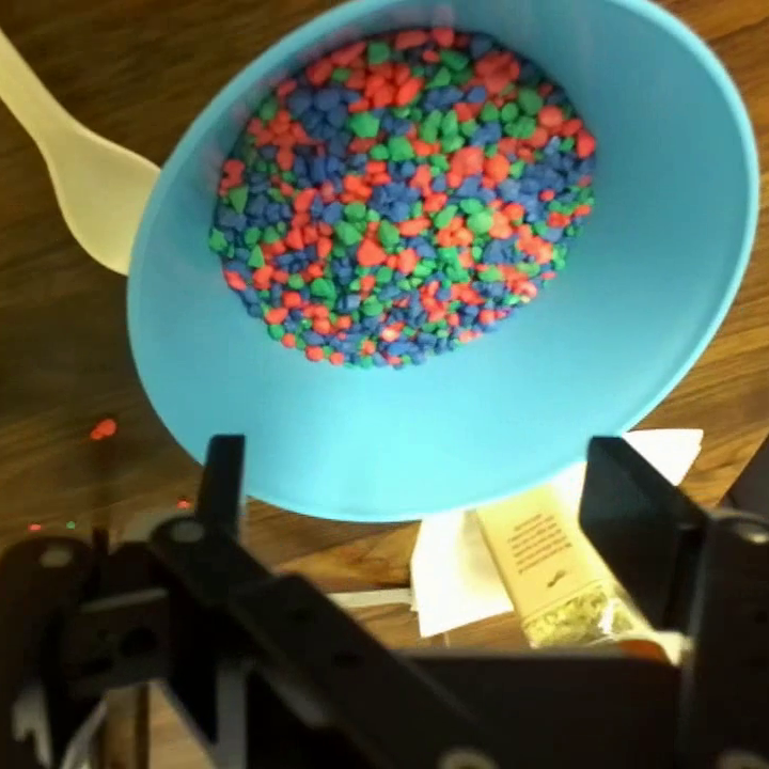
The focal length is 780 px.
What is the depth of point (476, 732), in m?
0.072
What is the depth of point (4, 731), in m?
0.081
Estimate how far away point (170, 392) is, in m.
0.233
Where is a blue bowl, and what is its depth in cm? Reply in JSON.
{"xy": [402, 438], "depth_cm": 28.7}
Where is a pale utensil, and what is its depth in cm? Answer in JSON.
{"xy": [104, 192], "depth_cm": 24.7}
